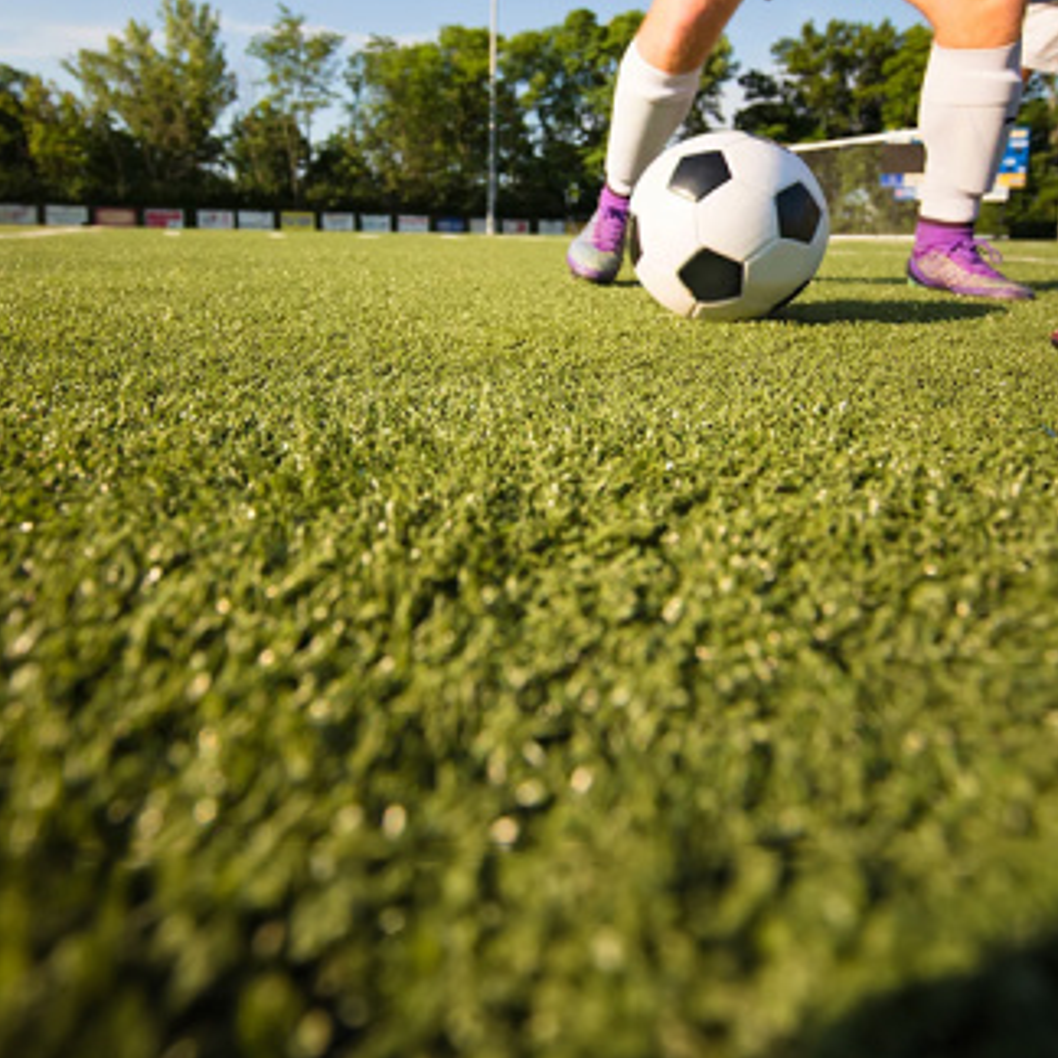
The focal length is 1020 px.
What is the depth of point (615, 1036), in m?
0.397
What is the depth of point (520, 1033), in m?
0.400
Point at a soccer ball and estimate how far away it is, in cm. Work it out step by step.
Location: (726, 226)
Edges: (631, 240), (824, 217)
Apparent size = √((824 − 631)² + (240 − 217)²) = 194 px
Physical size ≈ 22.7 cm
Depth = focal length × physical size / apparent size = 1020 × 22.7 / 194 = 119.4 cm
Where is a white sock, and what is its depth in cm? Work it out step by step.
Location: (964, 128)
Edges: (945, 223), (981, 50)
Apparent size = √((981 − 945)² + (223 − 50)²) = 177 px
Physical size ≈ 24.6 cm
Depth = focal length × physical size / apparent size = 1020 × 24.6 / 177 = 141.8 cm
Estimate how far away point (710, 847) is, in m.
0.445
